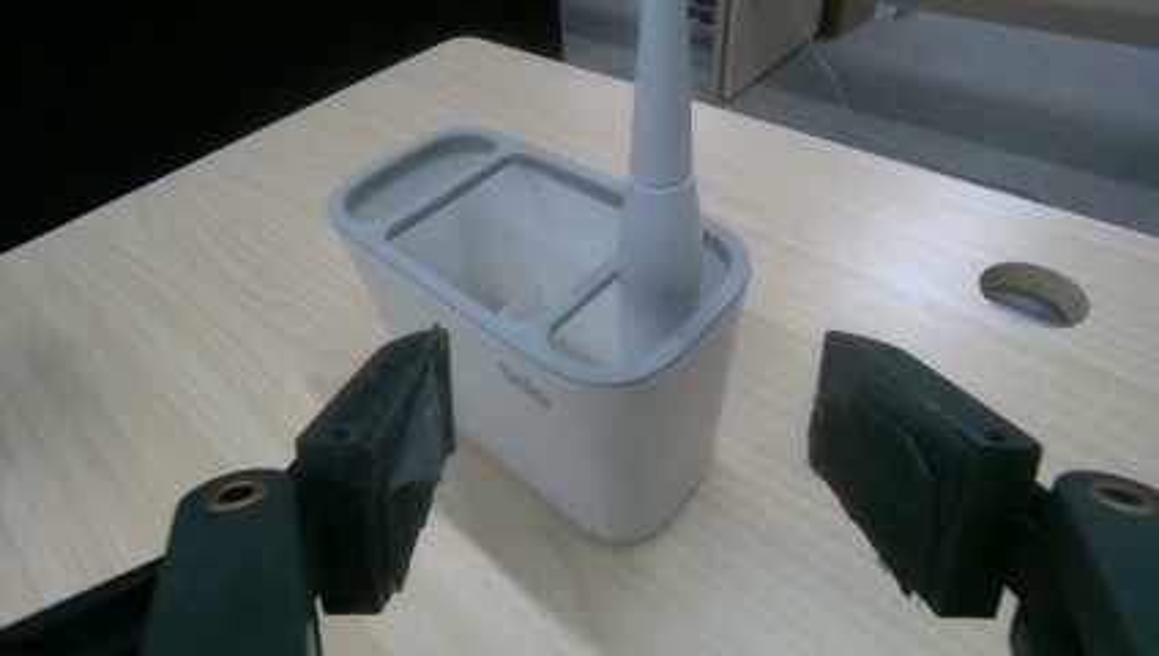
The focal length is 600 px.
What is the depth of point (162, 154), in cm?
84.4
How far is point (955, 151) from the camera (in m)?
1.53
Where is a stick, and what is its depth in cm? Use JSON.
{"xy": [660, 206], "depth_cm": 14.7}
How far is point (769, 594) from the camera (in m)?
0.22
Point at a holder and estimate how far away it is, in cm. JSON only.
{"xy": [548, 356], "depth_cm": 15.9}
